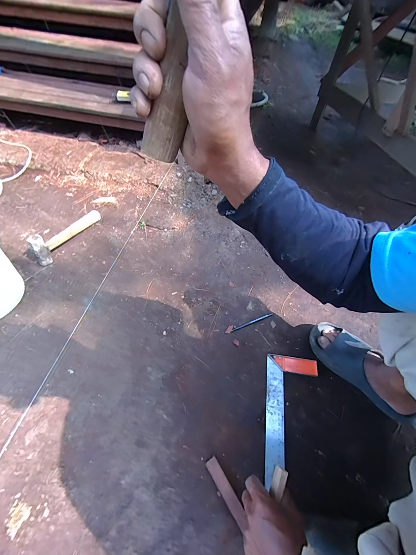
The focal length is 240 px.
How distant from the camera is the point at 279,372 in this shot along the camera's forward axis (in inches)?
23.51

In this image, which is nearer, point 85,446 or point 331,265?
point 331,265

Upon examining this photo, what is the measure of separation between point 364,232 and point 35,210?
1087mm

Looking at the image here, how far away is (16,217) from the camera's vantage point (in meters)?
0.89

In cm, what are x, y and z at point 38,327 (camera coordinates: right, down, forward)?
(-47.2, 13.8, 65.3)

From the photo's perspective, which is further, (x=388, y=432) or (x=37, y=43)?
(x=37, y=43)

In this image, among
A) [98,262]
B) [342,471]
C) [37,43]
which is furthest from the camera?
[37,43]

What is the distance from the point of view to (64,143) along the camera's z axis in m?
1.09

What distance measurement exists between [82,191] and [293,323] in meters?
0.97

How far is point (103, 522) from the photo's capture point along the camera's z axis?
1.409ft

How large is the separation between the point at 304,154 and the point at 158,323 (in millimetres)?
1155

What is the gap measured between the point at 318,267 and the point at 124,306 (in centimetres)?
58.3

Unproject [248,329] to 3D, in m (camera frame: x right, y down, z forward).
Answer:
(0.114, 0.150, 0.671)

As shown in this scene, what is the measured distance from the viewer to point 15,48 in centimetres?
112.5

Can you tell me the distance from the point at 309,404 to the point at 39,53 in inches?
69.80

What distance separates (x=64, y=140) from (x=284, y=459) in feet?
4.78

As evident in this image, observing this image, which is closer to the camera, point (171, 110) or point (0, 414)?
point (171, 110)

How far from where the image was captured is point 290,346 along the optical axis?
2.099 feet

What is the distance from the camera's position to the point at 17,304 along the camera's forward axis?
692 mm

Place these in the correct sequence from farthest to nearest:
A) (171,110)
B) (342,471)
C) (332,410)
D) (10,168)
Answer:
(10,168) > (332,410) > (342,471) > (171,110)

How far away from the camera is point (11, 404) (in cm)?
54.1

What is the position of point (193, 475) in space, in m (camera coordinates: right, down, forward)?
(-0.029, 0.405, 0.482)

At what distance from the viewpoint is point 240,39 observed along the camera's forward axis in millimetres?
164
